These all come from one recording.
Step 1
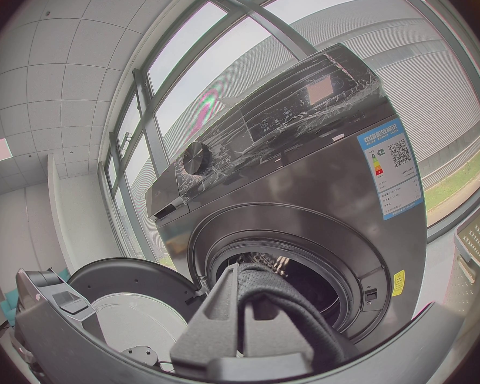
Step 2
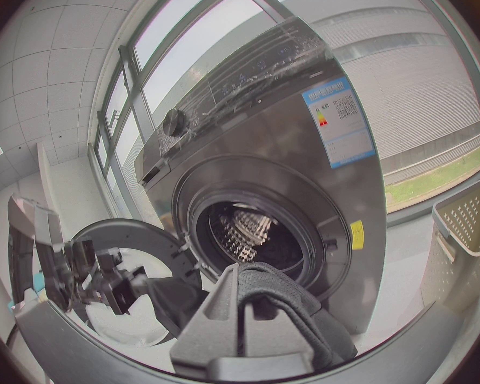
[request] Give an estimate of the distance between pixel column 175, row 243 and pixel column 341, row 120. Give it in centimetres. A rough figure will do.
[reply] About 46 centimeters.
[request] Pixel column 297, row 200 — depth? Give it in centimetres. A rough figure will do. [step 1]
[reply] 18 centimeters.
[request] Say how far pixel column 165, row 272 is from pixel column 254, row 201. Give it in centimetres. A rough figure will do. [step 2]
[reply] I get 34 centimeters.
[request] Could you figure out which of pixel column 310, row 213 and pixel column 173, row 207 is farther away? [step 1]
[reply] Pixel column 173, row 207 sits farther back.
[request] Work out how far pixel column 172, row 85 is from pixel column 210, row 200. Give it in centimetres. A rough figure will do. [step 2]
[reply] I get 130 centimeters.
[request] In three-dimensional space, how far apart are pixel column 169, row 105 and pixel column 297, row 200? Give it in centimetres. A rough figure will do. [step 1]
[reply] Around 161 centimeters, point to point.
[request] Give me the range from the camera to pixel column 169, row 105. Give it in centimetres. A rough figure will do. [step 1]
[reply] 123 centimeters.
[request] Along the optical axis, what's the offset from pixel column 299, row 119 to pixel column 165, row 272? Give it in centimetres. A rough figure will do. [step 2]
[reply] The gap is 18 centimeters.
